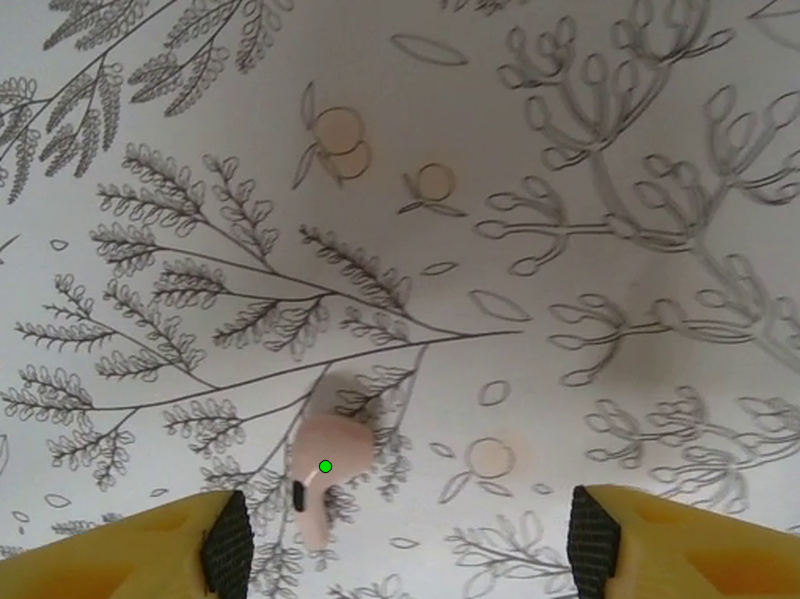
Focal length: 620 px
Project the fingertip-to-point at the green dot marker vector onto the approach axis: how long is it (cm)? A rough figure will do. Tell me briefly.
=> Around 2 cm to go.
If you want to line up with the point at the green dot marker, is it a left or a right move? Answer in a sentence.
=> For the point at the green dot marker, it's left.
